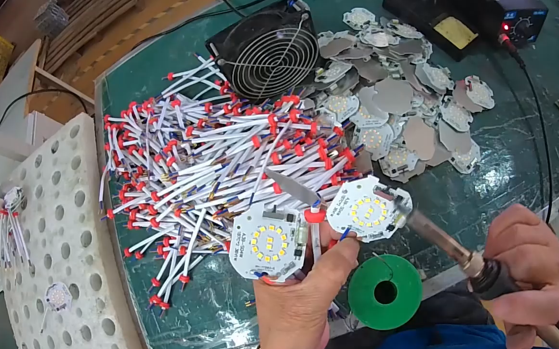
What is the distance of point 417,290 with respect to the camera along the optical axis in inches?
9.05

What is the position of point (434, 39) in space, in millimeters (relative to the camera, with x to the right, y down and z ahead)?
(236, -210, 373)

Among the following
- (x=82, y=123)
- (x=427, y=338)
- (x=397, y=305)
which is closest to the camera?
(x=397, y=305)

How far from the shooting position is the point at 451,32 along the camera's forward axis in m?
0.348

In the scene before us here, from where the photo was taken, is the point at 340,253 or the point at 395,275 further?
the point at 395,275

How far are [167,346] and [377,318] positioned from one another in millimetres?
285

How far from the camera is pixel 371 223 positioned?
0.593ft

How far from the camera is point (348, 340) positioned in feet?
1.211

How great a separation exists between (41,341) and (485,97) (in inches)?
32.63

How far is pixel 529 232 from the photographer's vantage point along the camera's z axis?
0.133m

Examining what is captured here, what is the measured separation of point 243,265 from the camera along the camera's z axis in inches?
6.91

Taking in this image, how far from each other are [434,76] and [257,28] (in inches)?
9.12

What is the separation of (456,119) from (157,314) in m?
0.478

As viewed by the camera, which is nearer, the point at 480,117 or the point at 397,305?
the point at 397,305

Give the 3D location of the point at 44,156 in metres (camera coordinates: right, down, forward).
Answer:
(-0.465, -0.048, 0.452)

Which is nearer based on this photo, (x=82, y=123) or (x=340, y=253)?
(x=340, y=253)

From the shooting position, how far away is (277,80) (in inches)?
14.36

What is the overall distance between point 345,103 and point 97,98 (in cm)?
48.6

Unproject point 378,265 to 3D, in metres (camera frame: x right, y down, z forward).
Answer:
(0.091, 0.081, 0.249)

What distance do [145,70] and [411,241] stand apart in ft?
1.705

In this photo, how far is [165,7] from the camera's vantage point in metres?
1.720

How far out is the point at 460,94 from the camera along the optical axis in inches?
12.98

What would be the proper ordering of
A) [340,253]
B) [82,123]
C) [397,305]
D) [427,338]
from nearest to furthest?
1. [340,253]
2. [397,305]
3. [427,338]
4. [82,123]
